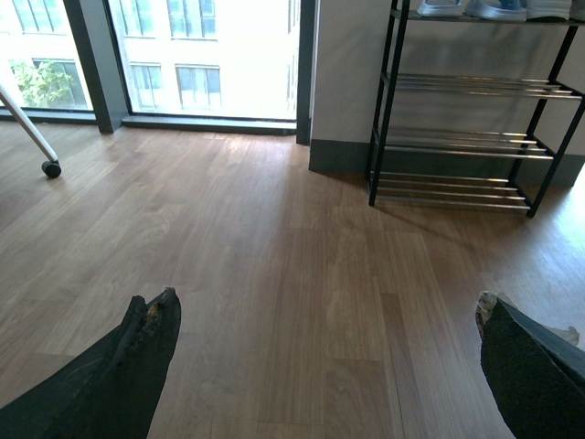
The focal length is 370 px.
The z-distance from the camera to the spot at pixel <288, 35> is 1452 mm.
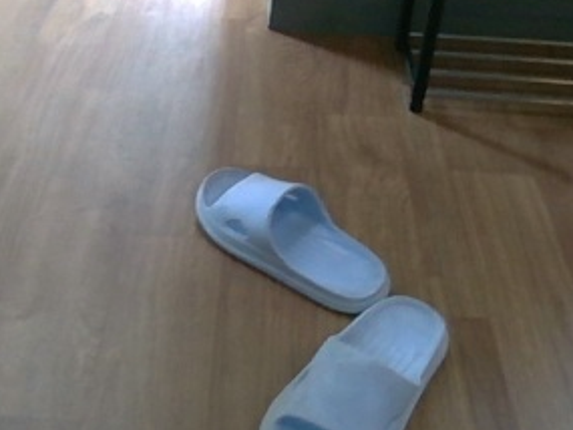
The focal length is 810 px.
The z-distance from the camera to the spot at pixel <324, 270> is 816 mm.
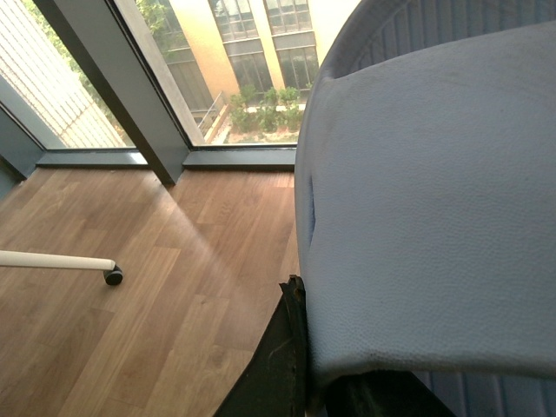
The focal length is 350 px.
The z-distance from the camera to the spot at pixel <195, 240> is 1064 mm.
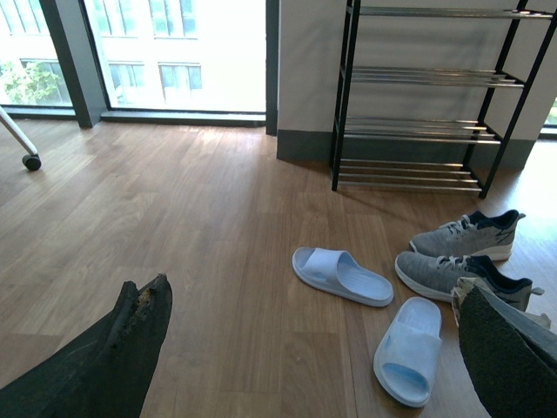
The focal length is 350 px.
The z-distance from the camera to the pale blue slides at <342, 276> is 757 mm.
